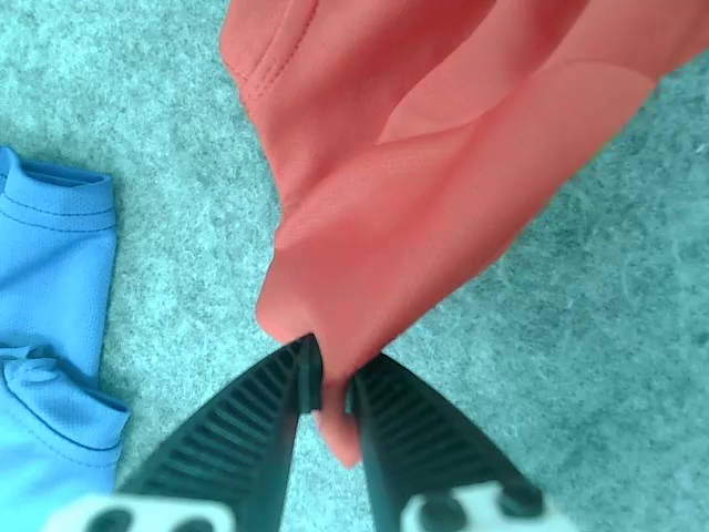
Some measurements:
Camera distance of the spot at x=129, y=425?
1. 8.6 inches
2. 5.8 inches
1
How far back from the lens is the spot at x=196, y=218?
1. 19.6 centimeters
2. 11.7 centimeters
1
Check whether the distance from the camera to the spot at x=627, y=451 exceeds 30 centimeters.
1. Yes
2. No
2
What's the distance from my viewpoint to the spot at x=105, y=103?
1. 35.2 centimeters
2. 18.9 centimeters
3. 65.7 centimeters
2
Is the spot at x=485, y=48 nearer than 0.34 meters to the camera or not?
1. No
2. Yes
2
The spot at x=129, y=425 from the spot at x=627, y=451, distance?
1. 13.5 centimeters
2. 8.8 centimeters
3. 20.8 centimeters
3
